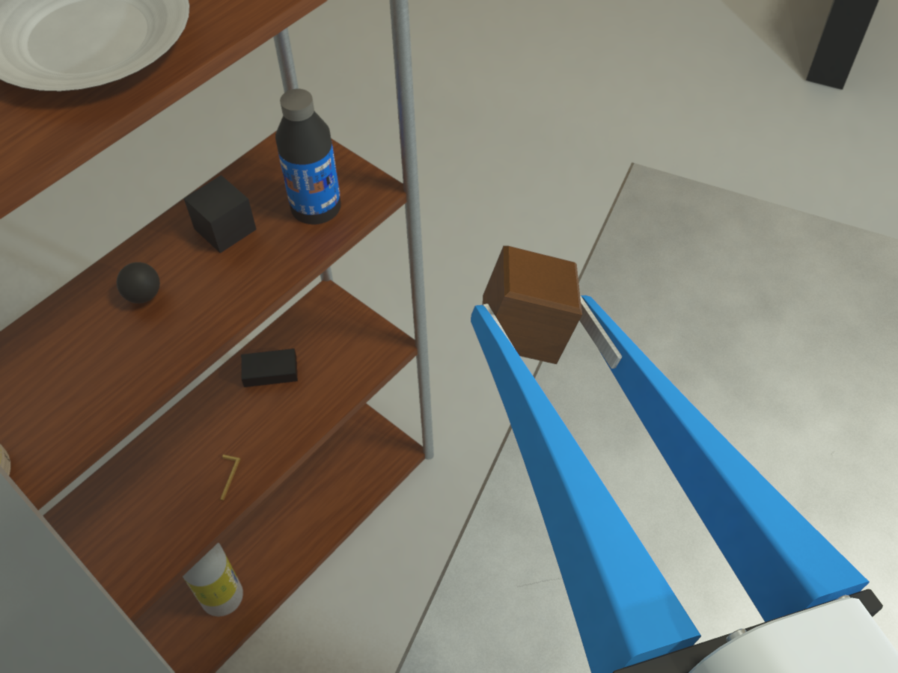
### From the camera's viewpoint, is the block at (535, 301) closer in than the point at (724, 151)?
yes

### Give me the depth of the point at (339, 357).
roughly 1.244 m

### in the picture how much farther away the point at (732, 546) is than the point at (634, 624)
roughly 0.045 m

